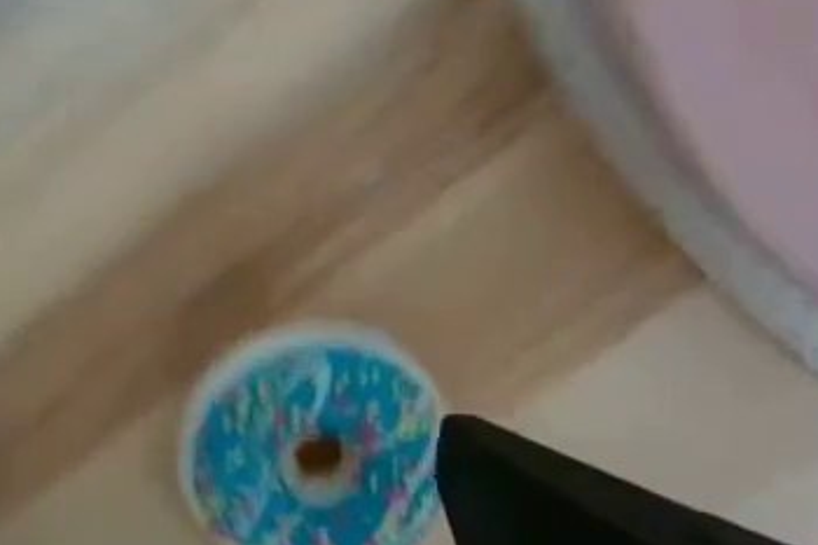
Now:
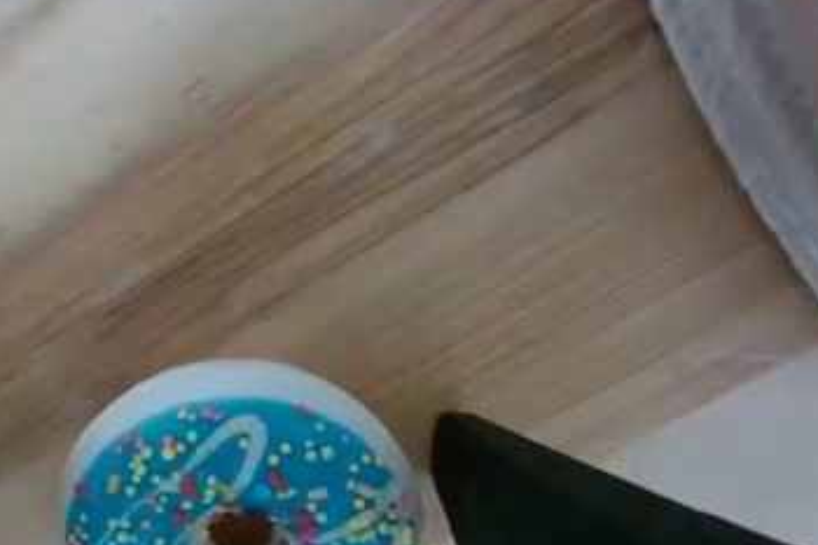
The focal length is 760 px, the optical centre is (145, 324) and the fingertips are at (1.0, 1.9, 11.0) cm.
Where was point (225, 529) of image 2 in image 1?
[307, 453]
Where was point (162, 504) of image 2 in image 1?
[264, 434]
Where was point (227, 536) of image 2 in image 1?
[310, 457]
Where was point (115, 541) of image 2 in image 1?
[233, 467]
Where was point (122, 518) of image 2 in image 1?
[236, 449]
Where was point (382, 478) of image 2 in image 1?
[415, 391]
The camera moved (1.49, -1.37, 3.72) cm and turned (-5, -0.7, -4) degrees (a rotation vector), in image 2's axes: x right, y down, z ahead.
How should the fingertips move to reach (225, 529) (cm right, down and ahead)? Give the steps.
Same point in image 1: (307, 453)
Lens distortion: small
With the camera's turn undone = (307, 453) rotated by (5, 0.7, 4) degrees = (308, 397)
Parallax in y = 397 - 529 = -132 px
Pixels from centre = 397 - 324 = 73 px
Depth = (focal length * move down - pixels from centre * move ahead) / parallax = (760 * (-1.37) - 73 * 3.72) / (-132) = (-1041.2 - 271.56) / (-132) = -1312.76 / (-132) = 9.9 cm
Right of the camera = (x - centre x) * depth / focal length = (225 - 145) * 9.9 / 760 = 1.0 cm
Down from the camera = (y - centre y) * depth / focal length = (529 - 324) * 9.9 / 760 = 2.7 cm
From the fingertips = (right, down, depth) - fingertips = (1.0, 2.7, 9.9) - (1.0, 1.9, 11.0) = (0.0, 0.8, -1.1) cm
Between the fingers? yes
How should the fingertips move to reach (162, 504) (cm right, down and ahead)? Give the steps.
Same point in image 1: (264, 434)
Lens distortion: small
With the camera's turn undone = (264, 434) rotated by (5, 0.7, 4) degrees = (267, 375)
Parallax in y = 375 - 504 = -129 px
Pixels from centre = 375 - 324 = 51 px
Depth = (focal length * move down - pixels from centre * move ahead) / parallax = (760 * (-1.37) - 51 * 3.72) / (-129) = (-1041.2 - 189.72) / (-129) = -1230.92 / (-129) = 9.5 cm
Right of the camera = (x - centre x) * depth / focal length = (162 - 145) * 9.5 / 760 = 0.2 cm
Down from the camera = (y - centre y) * depth / focal length = (504 - 324) * 9.5 / 760 = 2.2 cm
From the fingertips = (right, down, depth) - fingertips = (0.2, 2.2, 9.5) - (1.0, 1.9, 11.0) = (-0.8, 0.3, -1.5) cm
Between the fingers? yes
